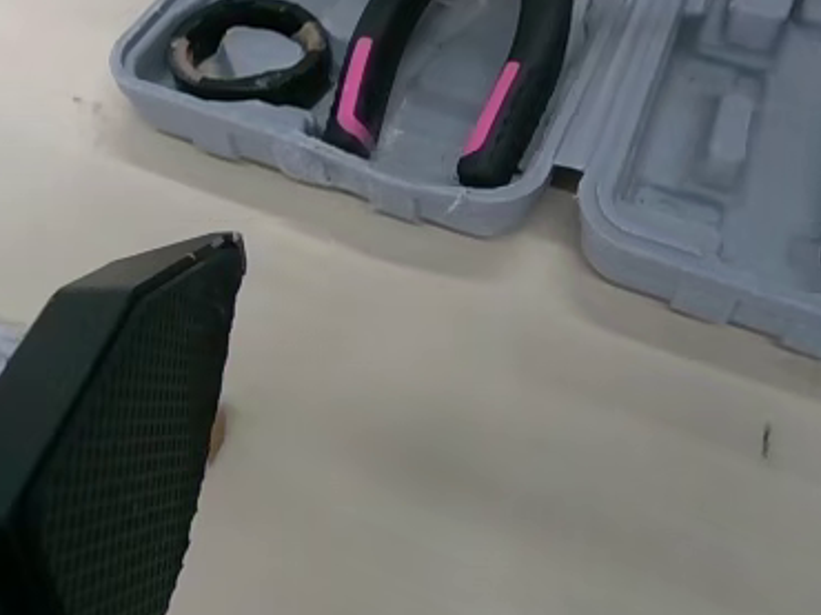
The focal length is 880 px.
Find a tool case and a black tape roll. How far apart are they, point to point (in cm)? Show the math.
Tool case: pixel (717, 114), depth ~ 22.8 cm
Black tape roll: pixel (298, 85), depth ~ 22.6 cm
Gap in the image plane ~ 11.0 cm
Depth gap = 22.8 - 22.6 = 0.2 cm
Total distance = sqrt(gap in the image plane**2 + depth gap**2) = sqrt(11.0**2 + 0.2**2) = 11.0 cm
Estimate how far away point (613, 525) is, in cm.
16.9
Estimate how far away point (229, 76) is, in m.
0.23
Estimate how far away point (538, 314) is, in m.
0.20
